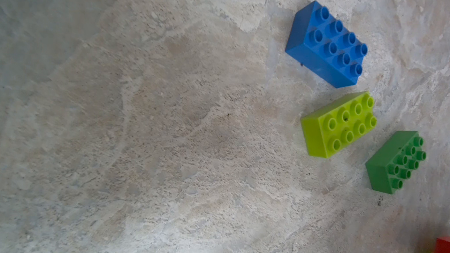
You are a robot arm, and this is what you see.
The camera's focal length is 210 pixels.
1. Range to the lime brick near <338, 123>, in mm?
roughly 165 millimetres
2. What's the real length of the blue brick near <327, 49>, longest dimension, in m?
roughly 0.066 metres
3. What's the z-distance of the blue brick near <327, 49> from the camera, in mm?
roughly 151 millimetres
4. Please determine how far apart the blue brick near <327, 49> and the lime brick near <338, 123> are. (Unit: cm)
roughly 5.2 centimetres
